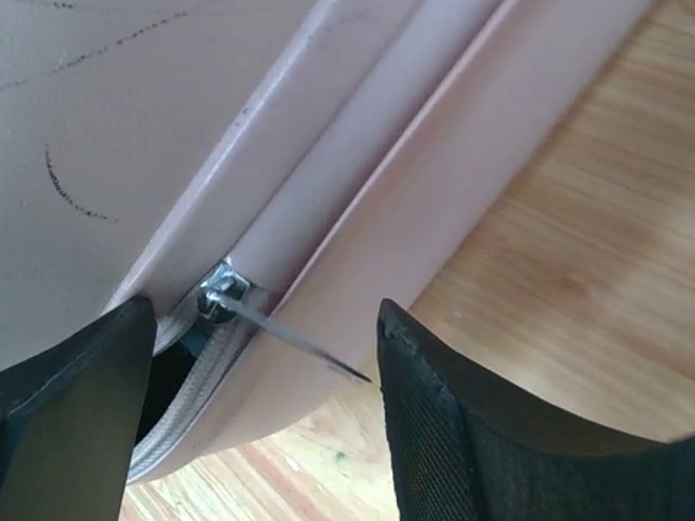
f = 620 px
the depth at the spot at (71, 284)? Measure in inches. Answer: 5.0 inches
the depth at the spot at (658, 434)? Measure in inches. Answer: 8.0 inches
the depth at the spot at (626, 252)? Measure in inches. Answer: 8.2 inches
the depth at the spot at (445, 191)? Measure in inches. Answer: 7.3 inches
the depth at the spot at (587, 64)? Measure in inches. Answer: 7.9 inches
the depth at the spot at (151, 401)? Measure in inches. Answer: 5.9 inches
